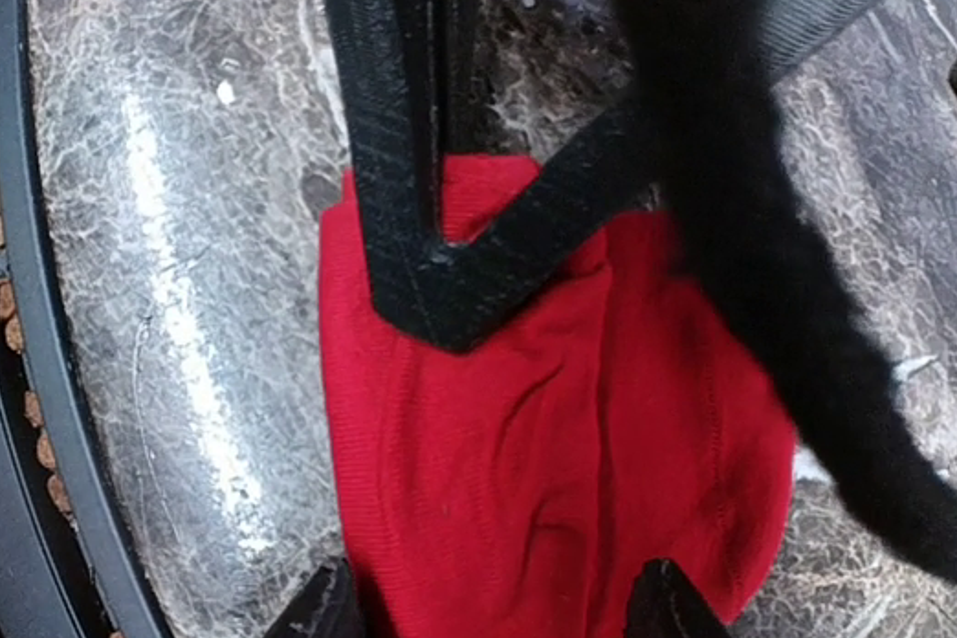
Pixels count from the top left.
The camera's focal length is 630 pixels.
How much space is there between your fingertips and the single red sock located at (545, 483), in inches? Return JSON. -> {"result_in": 0.9}
